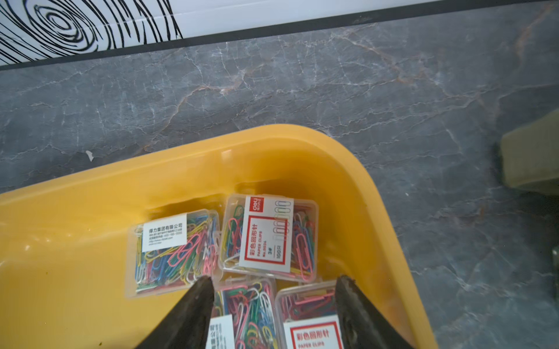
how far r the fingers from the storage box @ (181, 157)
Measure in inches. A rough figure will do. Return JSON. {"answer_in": 3}
